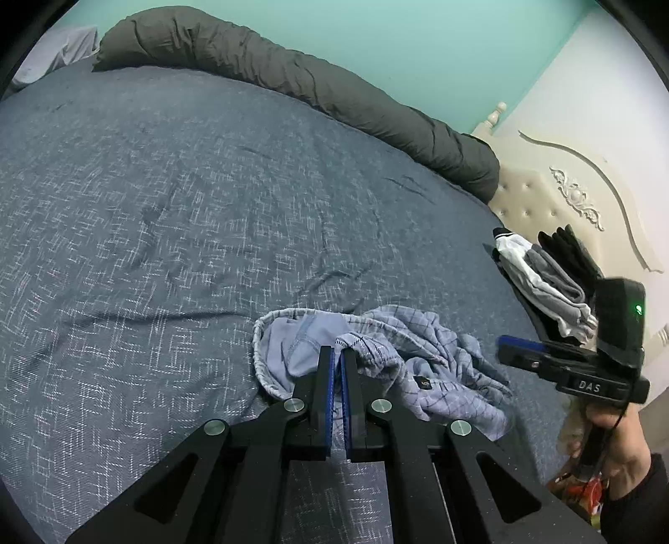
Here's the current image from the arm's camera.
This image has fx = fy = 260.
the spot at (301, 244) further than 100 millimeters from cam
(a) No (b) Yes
b

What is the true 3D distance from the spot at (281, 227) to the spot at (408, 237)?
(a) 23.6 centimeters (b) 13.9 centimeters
a

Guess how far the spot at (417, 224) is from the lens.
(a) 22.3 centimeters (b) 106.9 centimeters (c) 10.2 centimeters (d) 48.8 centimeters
d

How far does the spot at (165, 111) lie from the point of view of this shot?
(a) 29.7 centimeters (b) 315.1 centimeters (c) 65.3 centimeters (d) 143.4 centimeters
a

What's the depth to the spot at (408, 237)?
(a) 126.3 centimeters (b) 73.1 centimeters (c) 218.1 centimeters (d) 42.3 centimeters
d

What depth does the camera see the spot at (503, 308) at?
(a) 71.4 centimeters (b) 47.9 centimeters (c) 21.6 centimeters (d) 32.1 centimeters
b

